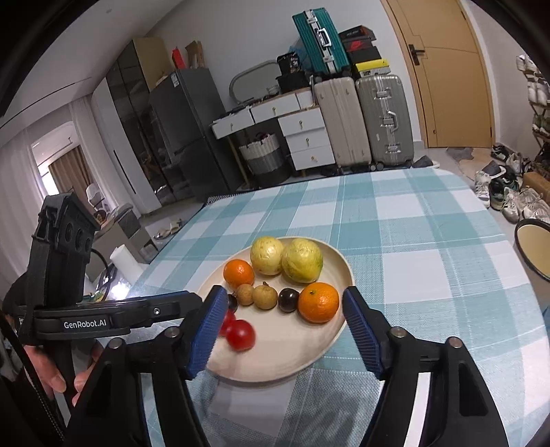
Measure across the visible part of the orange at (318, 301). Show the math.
Actual size ≈ 3.9 cm
Opposite edges: (318, 282), (318, 323)
Size in pixels = 323 - 282 = 41 px
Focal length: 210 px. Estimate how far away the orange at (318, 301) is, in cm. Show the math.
Depth = focal length * actual size / size in pixels = 210 * 3.9 / 41 = 20.0 cm
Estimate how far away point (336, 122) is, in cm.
135.2
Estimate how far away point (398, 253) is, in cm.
23.5
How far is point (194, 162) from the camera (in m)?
1.903
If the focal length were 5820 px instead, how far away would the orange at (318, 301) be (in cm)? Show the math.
Depth = focal length * actual size / size in pixels = 5820 * 3.9 / 41 = 553.6 cm
